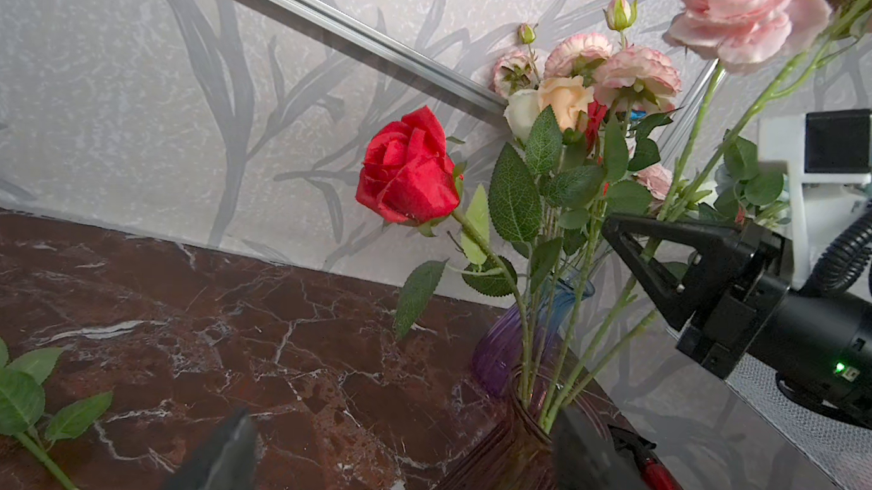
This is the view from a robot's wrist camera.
gripper tip distance to the leaf near (73, 419):
41.3 cm
the green stem near (23, 437) offset from the jaw tips along pointing direction:
17.2 cm
the green stem near (23, 437) horizontal side vs hand:
left
Own-frame vertical end effector shift toward the green stem near (23, 437):
down
